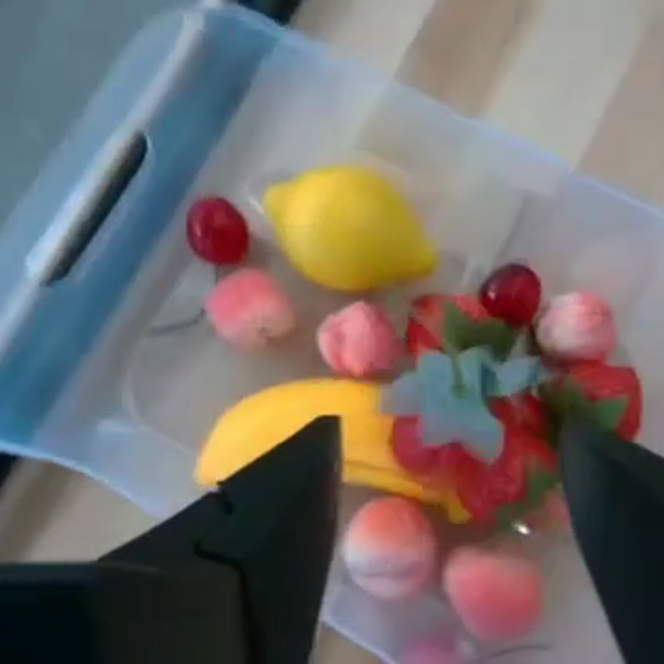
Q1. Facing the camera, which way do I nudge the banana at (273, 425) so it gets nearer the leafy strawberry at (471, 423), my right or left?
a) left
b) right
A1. a

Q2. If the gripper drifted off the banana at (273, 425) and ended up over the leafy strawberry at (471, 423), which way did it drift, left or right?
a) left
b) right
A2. b

